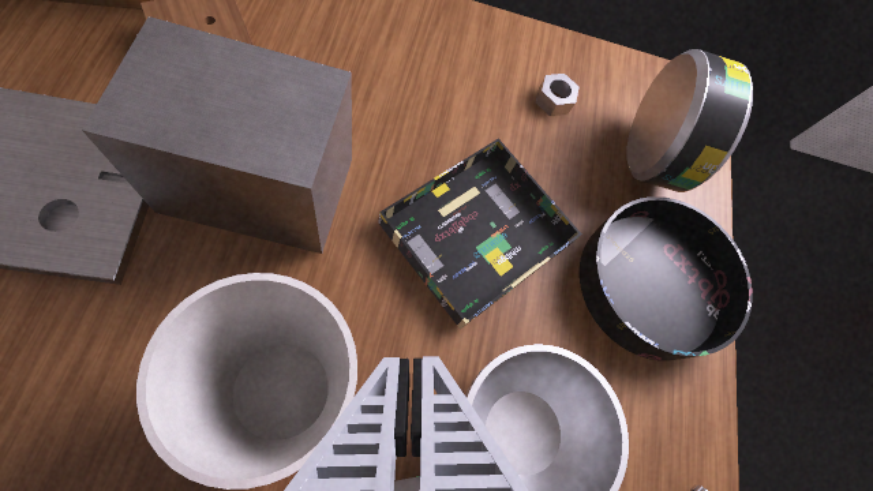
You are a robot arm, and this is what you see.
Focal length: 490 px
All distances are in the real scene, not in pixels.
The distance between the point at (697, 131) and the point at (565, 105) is 96 mm.
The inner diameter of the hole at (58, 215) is 19 mm.
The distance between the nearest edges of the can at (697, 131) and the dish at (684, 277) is 7 mm.
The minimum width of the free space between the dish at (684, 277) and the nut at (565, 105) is 85 mm.
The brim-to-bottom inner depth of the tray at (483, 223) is 15 mm.
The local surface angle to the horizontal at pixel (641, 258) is 0 degrees.
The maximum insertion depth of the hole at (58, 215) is 7 mm.
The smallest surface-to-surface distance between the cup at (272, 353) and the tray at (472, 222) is 69 mm.
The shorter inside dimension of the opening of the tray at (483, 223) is 79 mm.
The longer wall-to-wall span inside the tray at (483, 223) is 92 mm.
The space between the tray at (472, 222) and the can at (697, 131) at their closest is 57 mm.
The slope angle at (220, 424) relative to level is 82 degrees.
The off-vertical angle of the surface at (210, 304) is 8 degrees.
